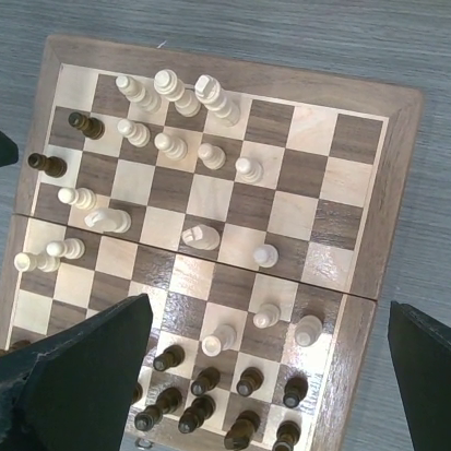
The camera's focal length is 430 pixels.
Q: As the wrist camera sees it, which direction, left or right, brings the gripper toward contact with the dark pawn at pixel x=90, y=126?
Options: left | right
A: left
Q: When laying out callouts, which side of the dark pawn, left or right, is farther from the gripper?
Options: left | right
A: left
